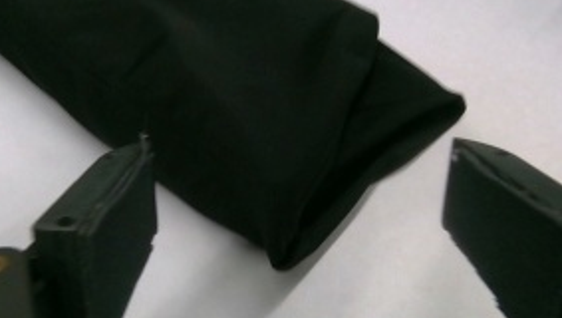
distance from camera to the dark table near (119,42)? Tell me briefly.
I can't find the dark table in this picture.
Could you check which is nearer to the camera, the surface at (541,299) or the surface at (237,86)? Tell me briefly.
Looks like the surface at (541,299).
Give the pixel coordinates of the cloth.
(233,92)
